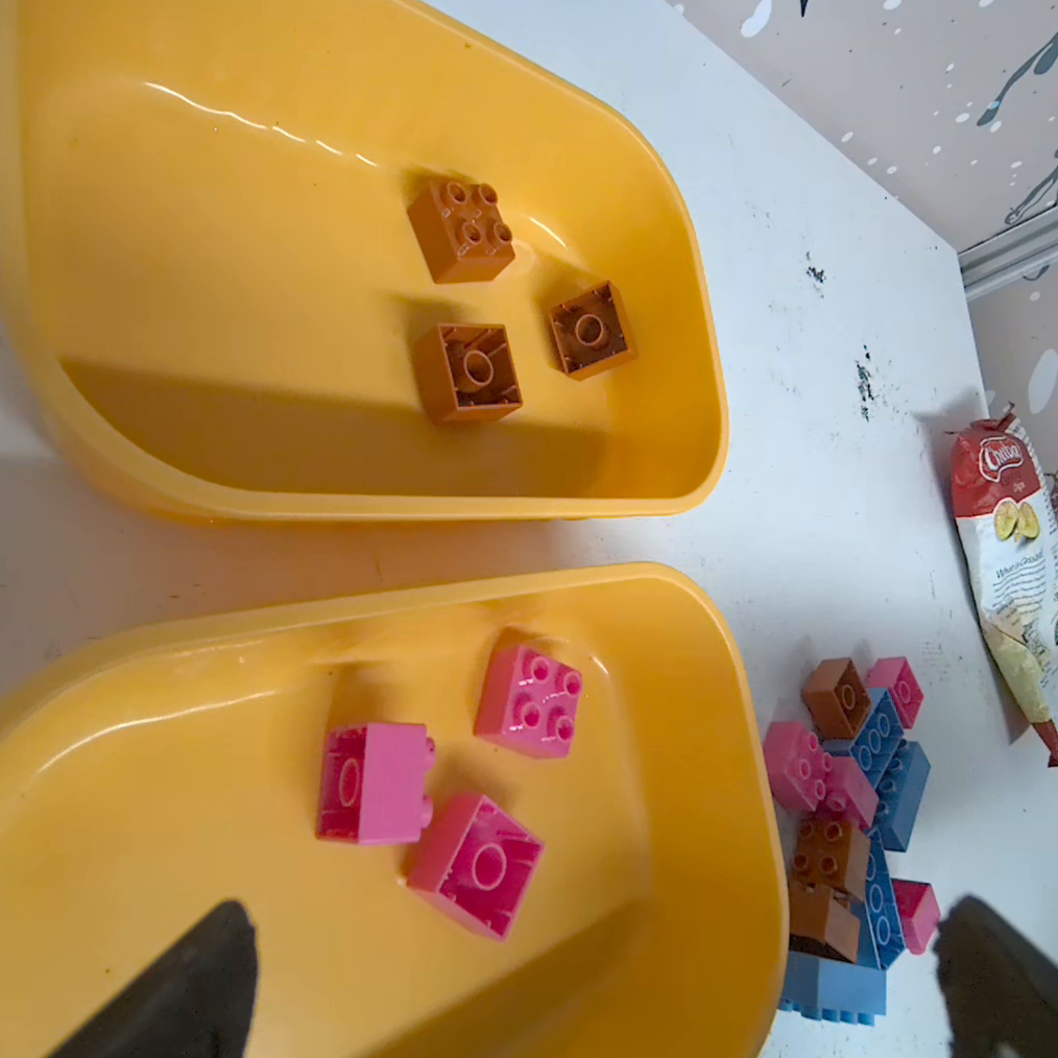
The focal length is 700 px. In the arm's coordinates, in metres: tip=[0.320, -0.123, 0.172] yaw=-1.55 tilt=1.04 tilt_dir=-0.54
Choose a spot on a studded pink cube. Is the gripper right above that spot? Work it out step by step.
Studded pink cube: at (532, 691)
Where the gripper would land: (234, 863)
Offset right in the picture ≈ 0.089 m
Offset up in the picture ≈ 0.052 m
Picture right, in the arm's axes = (cos(yaw), sin(yaw)) = (cos(-1.55), sin(-1.55)) = (0.021, -1.000)
Picture up, in the arm's axes = (-sin(yaw), cos(yaw)) = (1.000, 0.021)
Move = offset right · picture right + offset up · picture up = 0.089 · (0.021, -1.000) + 0.052 · (1.000, 0.021) = (0.054, -0.088) m
Target = tip + move = (0.320, -0.123) + (0.054, -0.088) = (0.374, -0.211) m
Length of the move = √(0.054² + (-0.088)²) = 0.103 m
Lined up (within 0.02 m)? 0.103 ≥ 0.02, so no
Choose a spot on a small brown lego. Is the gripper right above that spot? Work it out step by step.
Small brown lego: at (456, 217)
Where the gripper would land: (234, 863)
Offset right in the picture ≈ 0.040 m
Offset up in the picture ≈ 0.222 m
Picture right, in the arm's axes = (cos(yaw), sin(yaw)) = (cos(-1.55), sin(-1.55)) = (0.021, -1.000)
Picture up, in the arm's axes = (-sin(yaw), cos(yaw)) = (1.000, 0.021)
Move = offset right · picture right + offset up · picture up = 0.040 · (0.021, -1.000) + 0.222 · (1.000, 0.021) = (0.223, -0.035) m
Target = tip + move = (0.320, -0.123) + (0.223, -0.035) = (0.543, -0.158) m
Length of the move = √(0.223² + (-0.035)²) = 0.226 m
Lined up (within 0.02 m)? 0.226 ≥ 0.02, so no
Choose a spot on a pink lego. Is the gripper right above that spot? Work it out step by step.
Pink lego: at (380, 756)
Where the gripper would land: (234, 863)
Offset right in the picture ≈ 0.026 m
Offset up in the picture ≈ 0.027 m
Picture right, in the arm's axes = (cos(yaw), sin(yaw)) = (cos(-1.55), sin(-1.55)) = (0.021, -1.000)
Picture up, in the arm's axes = (-sin(yaw), cos(yaw)) = (1.000, 0.021)
Move = offset right · picture right + offset up · picture up = 0.026 · (0.021, -1.000) + 0.027 · (1.000, 0.021) = (0.028, -0.025) m
Target = tip + move = (0.320, -0.123) + (0.028, -0.025) = (0.348, -0.148) m
Length of the move = √(0.028² + (-0.025)²) = 0.038 m
Lined up (within 0.02 m)? 0.038 ≥ 0.02, so no
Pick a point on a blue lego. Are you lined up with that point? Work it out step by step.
Blue lego: at (902, 787)
Where the gripper would land: (234, 863)
Offset right in the picture ≈ 0.355 m
Offset up in the picture ≈ 0.024 m
Picture right, in the arm's axes = (cos(yaw), sin(yaw)) = (cos(-1.55), sin(-1.55)) = (0.021, -1.000)
Picture up, in the arm's axes = (-sin(yaw), cos(yaw)) = (1.000, 0.021)
Move = offset right · picture right + offset up · picture up = 0.355 · (0.021, -1.000) + 0.024 · (1.000, 0.021) = (0.031, -0.354) m
Target = tip + move = (0.320, -0.123) + (0.031, -0.354) = (0.351, -0.477) m
Length of the move = √(0.031² + (-0.354)²) = 0.355 m
Lined up (within 0.02 m)? 0.355 ≥ 0.02, so no
